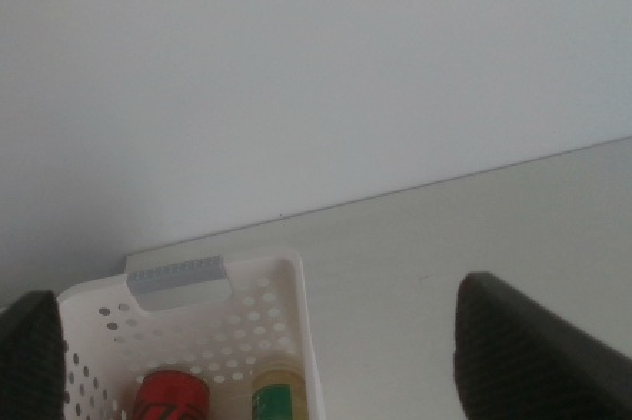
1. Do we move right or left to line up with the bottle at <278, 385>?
right
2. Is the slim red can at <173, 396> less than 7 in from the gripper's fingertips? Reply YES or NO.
NO
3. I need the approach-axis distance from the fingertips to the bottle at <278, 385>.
10.9 in
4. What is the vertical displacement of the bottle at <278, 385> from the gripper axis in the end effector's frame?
down 9.9 in
